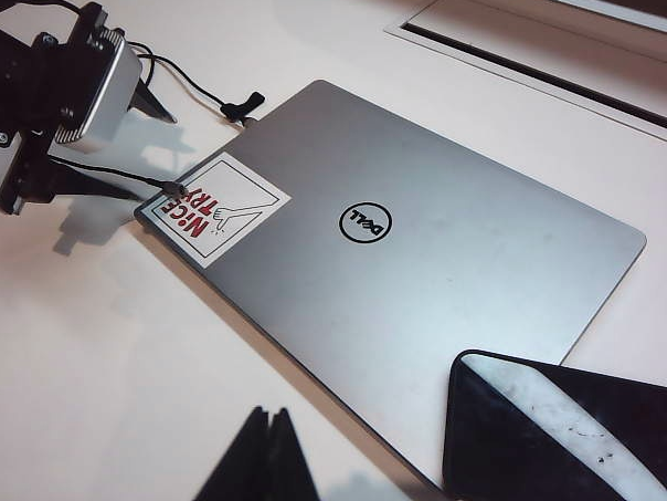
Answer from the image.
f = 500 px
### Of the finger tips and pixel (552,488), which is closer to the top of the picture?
The finger tips.

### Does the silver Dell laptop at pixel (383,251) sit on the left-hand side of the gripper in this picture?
No.

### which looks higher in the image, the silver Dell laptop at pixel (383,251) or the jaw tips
The silver Dell laptop at pixel (383,251).

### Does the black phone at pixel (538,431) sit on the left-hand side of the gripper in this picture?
No.

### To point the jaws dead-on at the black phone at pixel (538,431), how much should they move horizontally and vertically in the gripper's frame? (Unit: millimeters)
124 millimeters to the right; 151 millimeters down.

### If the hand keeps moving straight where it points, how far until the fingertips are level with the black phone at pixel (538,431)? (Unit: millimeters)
Roughly 117 millimeters.

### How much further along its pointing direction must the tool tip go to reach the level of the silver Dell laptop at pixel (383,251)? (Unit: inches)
Roughly 9.6 inches.

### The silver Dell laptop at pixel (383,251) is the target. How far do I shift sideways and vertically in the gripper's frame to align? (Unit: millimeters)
50 millimeters to the right; 121 millimeters down.

